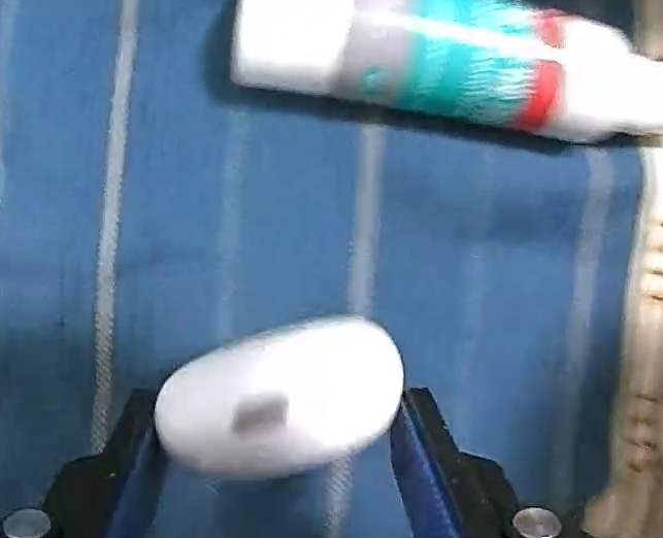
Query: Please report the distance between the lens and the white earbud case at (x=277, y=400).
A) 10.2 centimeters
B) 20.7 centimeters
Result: A
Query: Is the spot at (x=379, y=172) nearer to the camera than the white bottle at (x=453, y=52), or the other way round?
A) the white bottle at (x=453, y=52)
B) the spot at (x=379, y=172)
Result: A
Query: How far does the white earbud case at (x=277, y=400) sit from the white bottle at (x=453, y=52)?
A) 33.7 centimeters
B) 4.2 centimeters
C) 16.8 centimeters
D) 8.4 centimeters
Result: D
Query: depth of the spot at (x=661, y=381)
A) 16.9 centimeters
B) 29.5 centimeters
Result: A
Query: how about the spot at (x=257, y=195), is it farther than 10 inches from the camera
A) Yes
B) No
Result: B
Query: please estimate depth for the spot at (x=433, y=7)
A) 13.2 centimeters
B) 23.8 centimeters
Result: A
